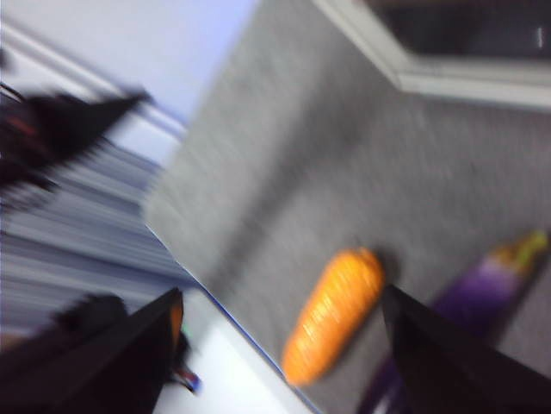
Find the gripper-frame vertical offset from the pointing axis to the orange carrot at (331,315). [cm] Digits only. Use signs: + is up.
-13
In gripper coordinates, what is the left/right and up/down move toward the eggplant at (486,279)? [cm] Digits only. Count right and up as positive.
15, -8
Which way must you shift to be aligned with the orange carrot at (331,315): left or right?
right
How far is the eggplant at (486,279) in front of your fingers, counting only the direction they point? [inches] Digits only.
6
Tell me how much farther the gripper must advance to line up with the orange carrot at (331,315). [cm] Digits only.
17
